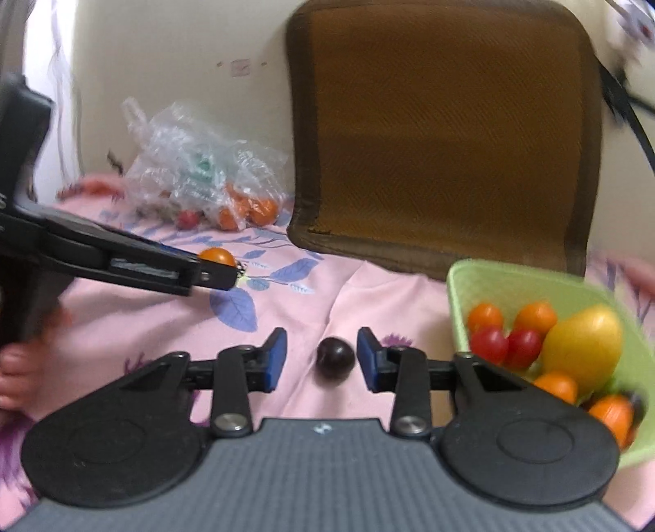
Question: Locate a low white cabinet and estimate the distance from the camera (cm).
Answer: I don't see a low white cabinet.

Question: Check which of point 360,391 and point 547,138 is farther from the camera.
Answer: Of point 360,391 and point 547,138, the one sitting further away is point 547,138.

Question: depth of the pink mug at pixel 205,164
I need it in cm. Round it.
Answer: I can't tell, because I don't see any pink mug.

Question: I'd like to know which is nearer the camera: point 374,352 or the dark round fruit at pixel 336,360.
Answer: In the comparison between point 374,352 and the dark round fruit at pixel 336,360, the closer to the camera is point 374,352.

Question: Do you have the green basket in sight? True or false?
Answer: True.

